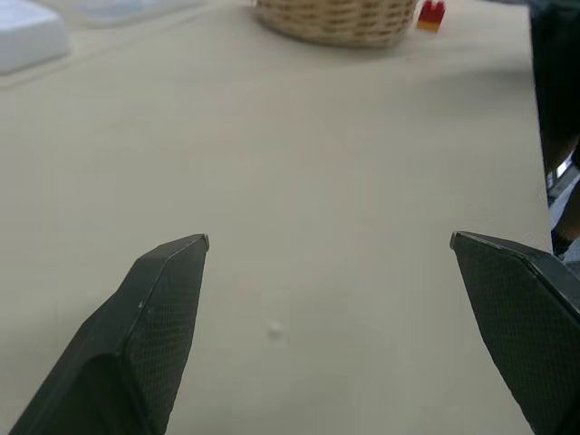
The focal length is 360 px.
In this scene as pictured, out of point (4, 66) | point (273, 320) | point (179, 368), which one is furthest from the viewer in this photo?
point (4, 66)

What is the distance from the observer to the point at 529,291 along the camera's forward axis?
6.9 centimetres

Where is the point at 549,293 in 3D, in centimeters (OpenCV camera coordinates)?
(4.7, 1.3, 6.4)

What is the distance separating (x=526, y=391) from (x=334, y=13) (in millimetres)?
383

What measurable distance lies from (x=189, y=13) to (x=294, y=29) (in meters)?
0.14

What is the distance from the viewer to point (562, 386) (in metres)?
0.06

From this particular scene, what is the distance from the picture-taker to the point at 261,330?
0.407 ft

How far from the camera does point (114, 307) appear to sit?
0.06 meters

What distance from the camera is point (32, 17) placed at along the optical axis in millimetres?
287

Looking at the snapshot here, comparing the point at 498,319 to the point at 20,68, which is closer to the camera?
the point at 498,319

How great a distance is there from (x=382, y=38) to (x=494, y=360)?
1.212 ft

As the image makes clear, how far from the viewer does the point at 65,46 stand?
0.31 meters

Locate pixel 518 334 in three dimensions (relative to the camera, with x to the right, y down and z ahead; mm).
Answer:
(47, 24, 72)

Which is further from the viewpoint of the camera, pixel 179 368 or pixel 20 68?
pixel 20 68

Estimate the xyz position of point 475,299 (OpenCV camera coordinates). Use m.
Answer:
(0.047, 0.021, 0.091)

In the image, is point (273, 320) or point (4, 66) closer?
point (273, 320)

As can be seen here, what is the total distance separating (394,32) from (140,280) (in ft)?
1.29

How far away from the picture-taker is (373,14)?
1.175 ft

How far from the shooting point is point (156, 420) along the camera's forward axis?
0.212ft

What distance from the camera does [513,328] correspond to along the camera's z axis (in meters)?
0.07

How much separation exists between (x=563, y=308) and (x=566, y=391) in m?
0.01

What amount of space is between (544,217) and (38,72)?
1.280 ft

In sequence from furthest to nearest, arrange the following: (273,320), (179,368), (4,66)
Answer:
(4,66) → (273,320) → (179,368)
